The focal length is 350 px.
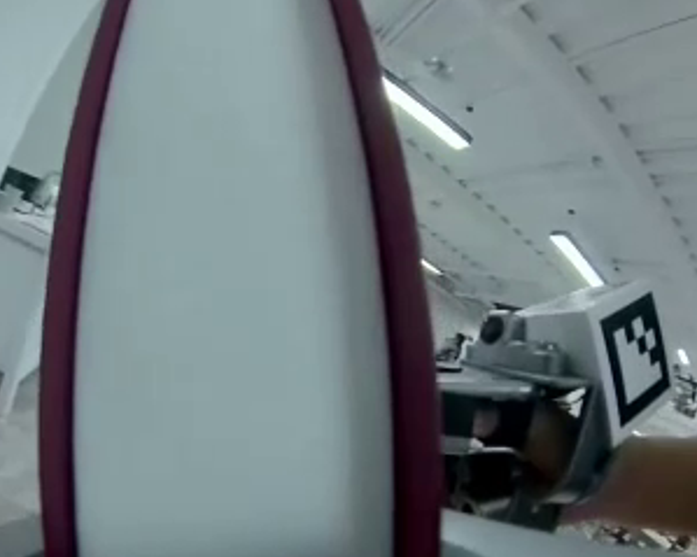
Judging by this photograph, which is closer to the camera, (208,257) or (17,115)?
(208,257)

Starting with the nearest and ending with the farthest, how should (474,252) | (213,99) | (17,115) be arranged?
(213,99) < (17,115) < (474,252)

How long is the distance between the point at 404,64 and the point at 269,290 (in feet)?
9.821

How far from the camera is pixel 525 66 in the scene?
204.3cm

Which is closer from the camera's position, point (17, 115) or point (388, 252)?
point (388, 252)

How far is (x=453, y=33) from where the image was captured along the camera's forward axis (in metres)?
2.066

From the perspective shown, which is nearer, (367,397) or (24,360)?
(367,397)

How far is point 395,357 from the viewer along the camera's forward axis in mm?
66

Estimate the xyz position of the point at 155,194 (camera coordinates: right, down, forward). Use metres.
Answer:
(-0.038, -0.018, 0.063)

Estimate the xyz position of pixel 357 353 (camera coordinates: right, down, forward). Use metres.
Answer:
(0.002, 0.014, 0.064)

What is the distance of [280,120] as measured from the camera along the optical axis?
7.4cm

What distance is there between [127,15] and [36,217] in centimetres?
166.0

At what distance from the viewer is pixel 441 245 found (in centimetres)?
582.2

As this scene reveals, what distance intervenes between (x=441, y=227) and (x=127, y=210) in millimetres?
5411

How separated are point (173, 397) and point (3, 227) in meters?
1.479

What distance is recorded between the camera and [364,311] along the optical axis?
67mm

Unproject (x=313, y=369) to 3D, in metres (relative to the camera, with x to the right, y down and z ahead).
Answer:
(-0.006, 0.016, 0.061)

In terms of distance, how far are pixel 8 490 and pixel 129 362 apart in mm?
1383

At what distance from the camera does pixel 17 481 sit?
720 millimetres

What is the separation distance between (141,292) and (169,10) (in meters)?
0.082

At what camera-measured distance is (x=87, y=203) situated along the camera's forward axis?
0.059 m

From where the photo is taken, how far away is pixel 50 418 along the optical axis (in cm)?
4.6

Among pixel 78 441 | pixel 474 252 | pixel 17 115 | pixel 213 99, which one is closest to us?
pixel 78 441
